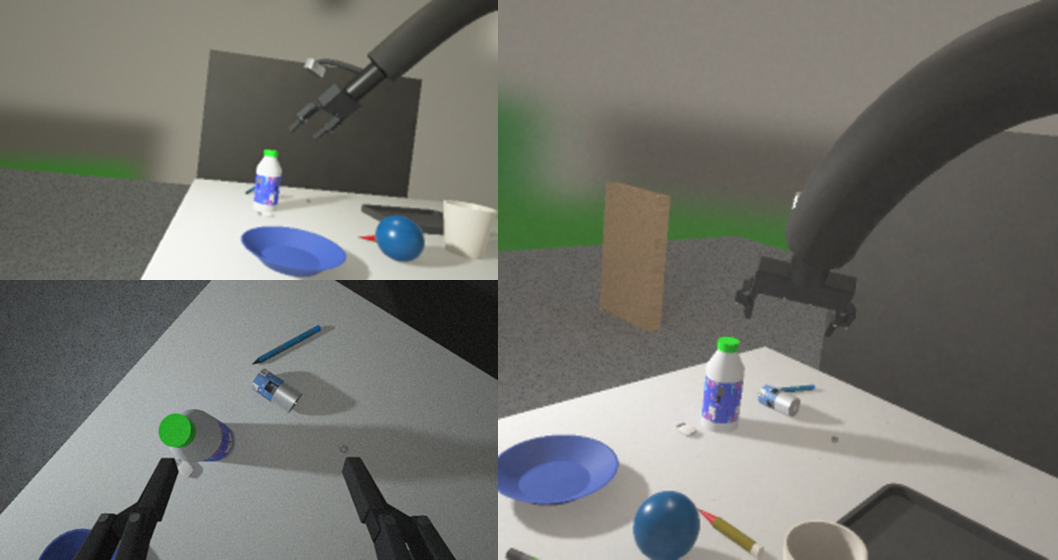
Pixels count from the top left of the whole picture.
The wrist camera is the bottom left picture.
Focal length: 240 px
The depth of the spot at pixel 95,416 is 371 millimetres.
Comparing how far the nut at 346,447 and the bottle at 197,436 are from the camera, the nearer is the bottle.
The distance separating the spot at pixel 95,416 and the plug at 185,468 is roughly 174 millimetres.
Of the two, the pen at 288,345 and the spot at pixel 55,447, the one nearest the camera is the pen at 288,345.
